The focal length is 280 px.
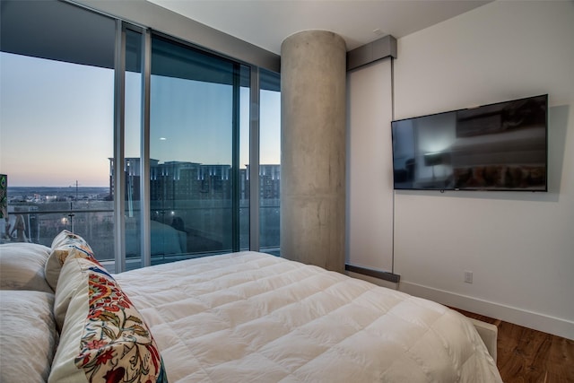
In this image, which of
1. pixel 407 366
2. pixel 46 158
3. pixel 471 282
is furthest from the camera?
pixel 471 282

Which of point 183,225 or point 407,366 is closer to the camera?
point 407,366

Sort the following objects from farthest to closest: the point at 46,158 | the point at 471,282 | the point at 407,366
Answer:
the point at 471,282, the point at 46,158, the point at 407,366

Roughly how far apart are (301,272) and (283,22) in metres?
2.59

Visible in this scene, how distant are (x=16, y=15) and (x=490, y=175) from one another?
4.13 m

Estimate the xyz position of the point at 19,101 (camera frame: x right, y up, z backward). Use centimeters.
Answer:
(-203, 68, -210)

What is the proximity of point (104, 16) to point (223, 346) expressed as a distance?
2943 millimetres

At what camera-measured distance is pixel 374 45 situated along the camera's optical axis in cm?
327

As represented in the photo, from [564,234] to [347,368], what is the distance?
8.03ft

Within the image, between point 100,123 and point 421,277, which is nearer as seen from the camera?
point 100,123

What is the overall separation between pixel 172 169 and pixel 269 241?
5.30 feet

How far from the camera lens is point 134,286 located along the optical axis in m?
1.53

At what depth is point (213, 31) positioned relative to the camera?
3061 mm

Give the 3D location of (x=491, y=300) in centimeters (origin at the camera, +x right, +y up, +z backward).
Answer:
(190, -101, -257)

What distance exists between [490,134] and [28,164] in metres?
3.85

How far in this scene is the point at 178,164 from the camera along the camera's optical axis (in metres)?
2.96

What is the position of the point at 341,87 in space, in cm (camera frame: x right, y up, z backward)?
(63, 121, -323)

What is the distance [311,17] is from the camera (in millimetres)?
2854

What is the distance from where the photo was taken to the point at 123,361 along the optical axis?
0.58m

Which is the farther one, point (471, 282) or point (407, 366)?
point (471, 282)

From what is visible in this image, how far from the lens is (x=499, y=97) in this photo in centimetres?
254

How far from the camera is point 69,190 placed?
7.86ft

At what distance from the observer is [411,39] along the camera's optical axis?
10.3 feet
